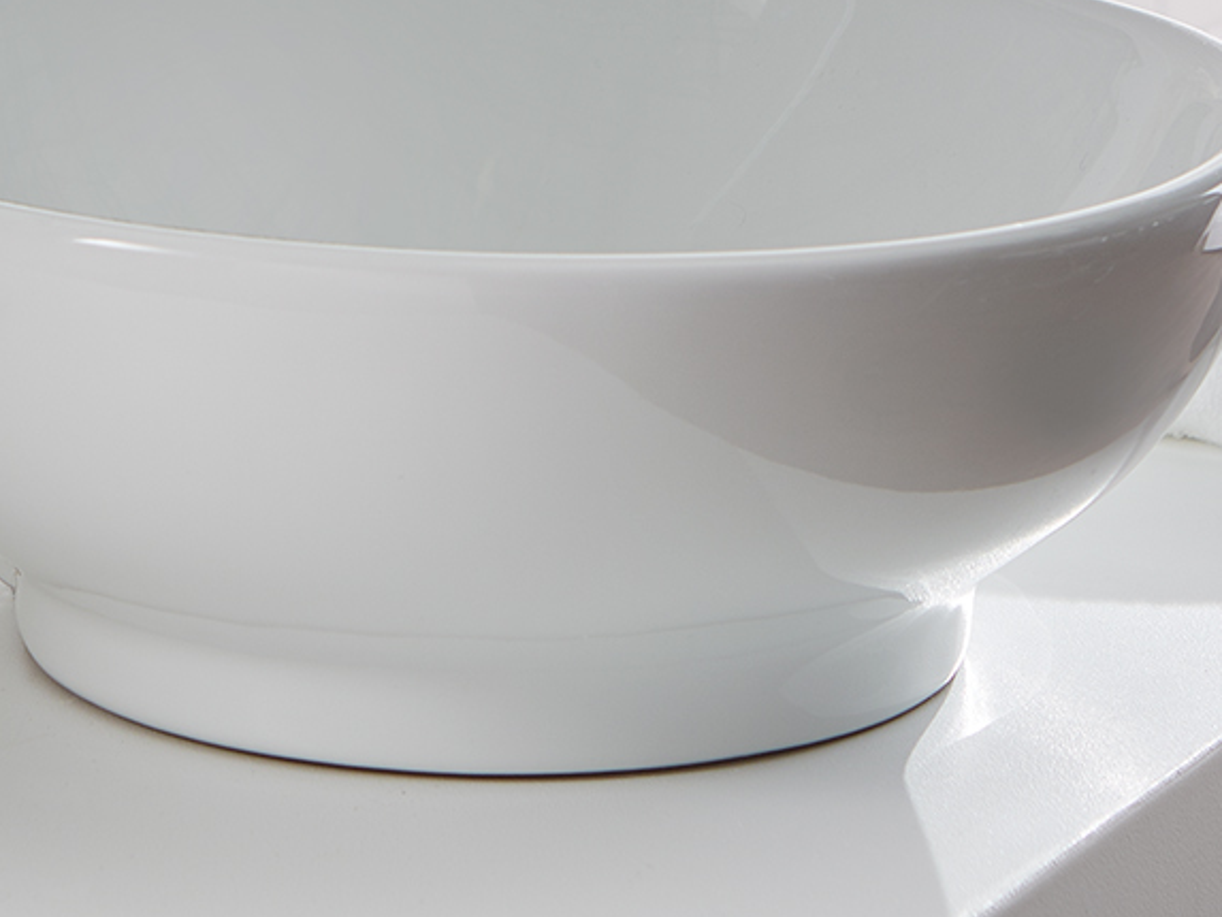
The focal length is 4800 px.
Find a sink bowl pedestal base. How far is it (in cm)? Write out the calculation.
Location: (502, 685)
Endpoints: (41, 666), (943, 685)
Apparent size = √((943 − 41)² + (685 − 666)²) = 902 px
Actual size ≈ 24.0 cm
Depth = focal length × actual size ÷ apparent size = 4800 × 24.0 ÷ 902 = 127.7 cm
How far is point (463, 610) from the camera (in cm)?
123.8
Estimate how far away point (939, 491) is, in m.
1.232
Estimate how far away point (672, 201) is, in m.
1.498
